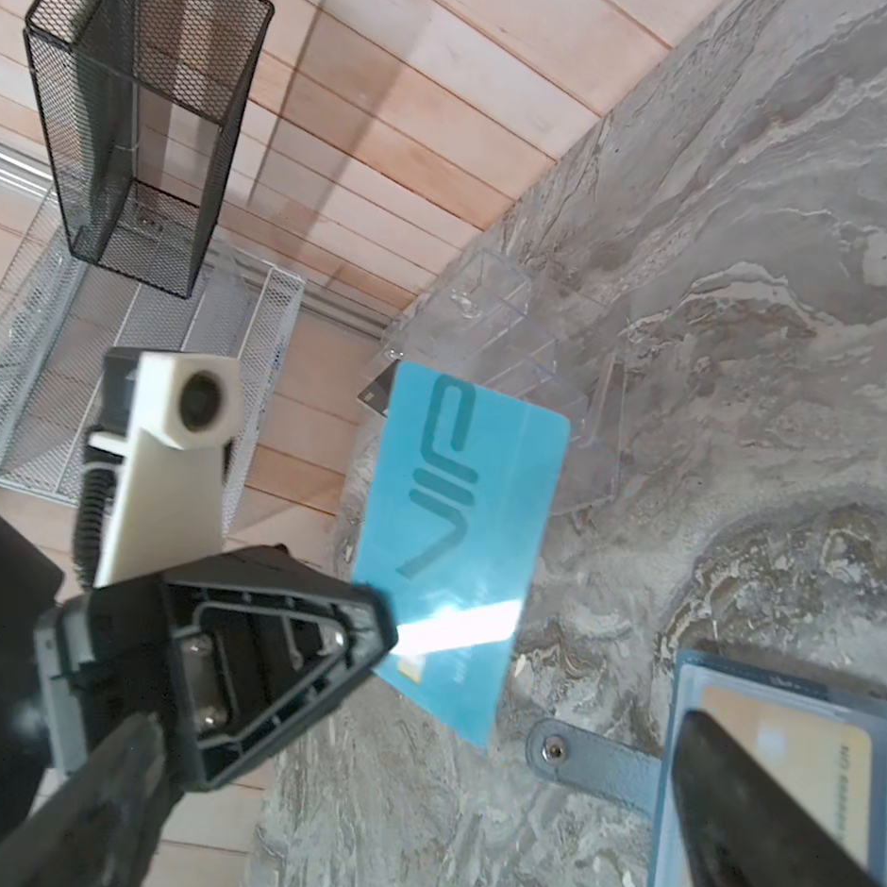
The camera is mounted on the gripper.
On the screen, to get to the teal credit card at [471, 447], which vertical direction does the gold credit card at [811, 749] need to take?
up
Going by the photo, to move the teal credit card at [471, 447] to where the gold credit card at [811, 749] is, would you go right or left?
right
